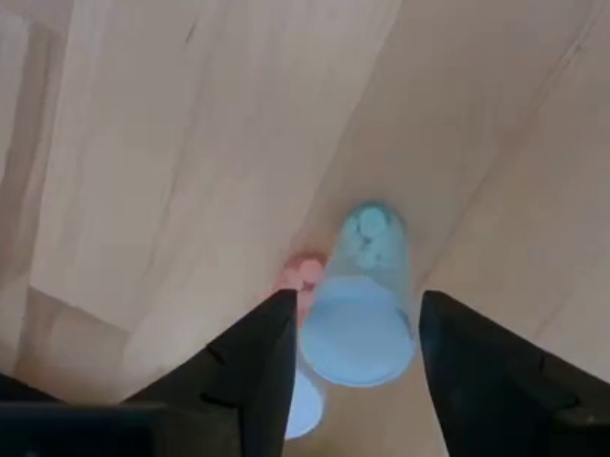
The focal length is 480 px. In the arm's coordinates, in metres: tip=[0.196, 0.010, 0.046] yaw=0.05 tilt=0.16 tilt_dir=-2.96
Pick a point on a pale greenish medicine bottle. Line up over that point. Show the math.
Pale greenish medicine bottle: at (356, 309)
Spot straight below the gripper: (362, 315)
Gap right in the picture ≈ -0.001 m
Gap up in the picture ≈ 0.002 m
Picture right, in the arm's axes = (cos(yaw), sin(yaw)) = (cos(0.05), sin(0.05)) = (0.999, 0.050)
Picture up, in the arm's axes = (-sin(yaw), cos(yaw)) = (-0.050, 0.999)
Move = gap right * picture right + gap up * picture up = -0.001 * (0.999, 0.050) + 0.002 * (-0.050, 0.999) = (-0.001, 0.002) m
Target = tip + move = (0.196, 0.010) + (-0.001, 0.002) = (0.195, 0.012) m
Distance to move = sqrt((-0.001)^2 + 0.002^2) = 0.002 m
Lined up to begin with (within 0.02 m)? 0.002 < 0.02, so yes
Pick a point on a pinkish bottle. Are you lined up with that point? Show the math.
Pinkish bottle: at (302, 275)
Spot straight below the gripper: (362, 315)
Gap right in the picture ≈ -0.026 m
Gap up in the picture ≈ -0.020 m, after correcting for the viewing angle (in raw pixels, the point is above the landing spot)
Picture right, in the arm's axes = (cos(yaw), sin(yaw)) = (cos(0.05), sin(0.05)) = (0.999, 0.050)
Picture up, in the arm's axes = (-sin(yaw), cos(yaw)) = (-0.050, 0.999)
Move = gap right * picture right + gap up * picture up = -0.026 * (0.999, 0.050) + (-0.020) * (-0.050, 0.999) = (-0.025, -0.021) m
Target = tip + move = (0.196, 0.010) + (-0.025, -0.021) = (0.171, -0.011) m
Distance to move = sqrt((-0.025)^2 + (-0.021)^2) = 0.033 m
Lined up (within 0.02 m)? 0.033 >= 0.02, so no
